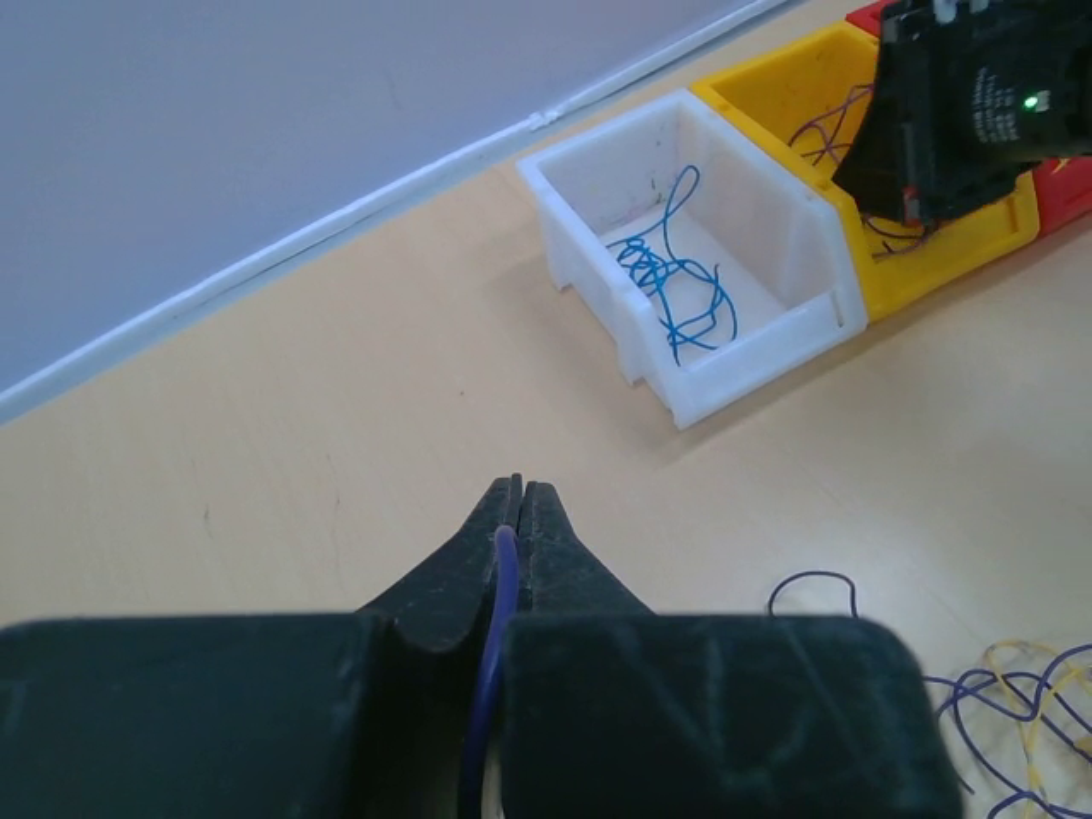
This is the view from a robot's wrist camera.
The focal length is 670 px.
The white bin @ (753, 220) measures 13.6 cm across.
